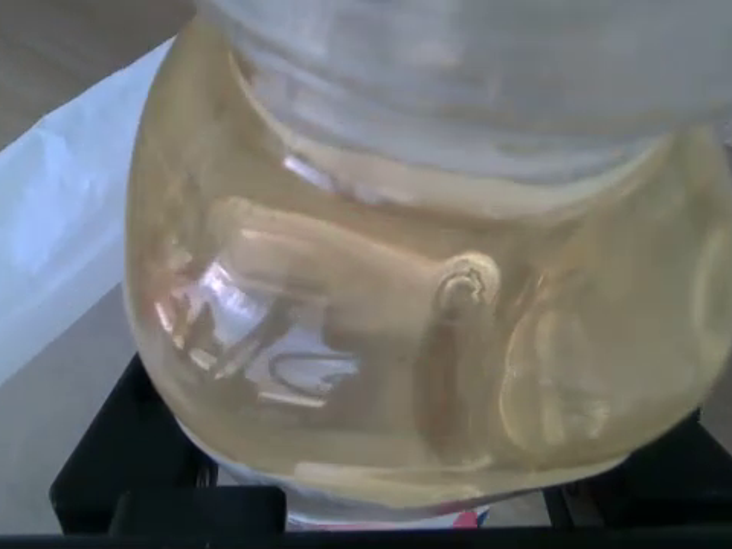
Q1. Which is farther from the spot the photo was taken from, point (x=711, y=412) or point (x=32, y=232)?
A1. point (x=711, y=412)

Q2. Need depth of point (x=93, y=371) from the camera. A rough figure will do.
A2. 21cm

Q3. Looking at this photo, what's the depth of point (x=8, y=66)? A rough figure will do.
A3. 32cm

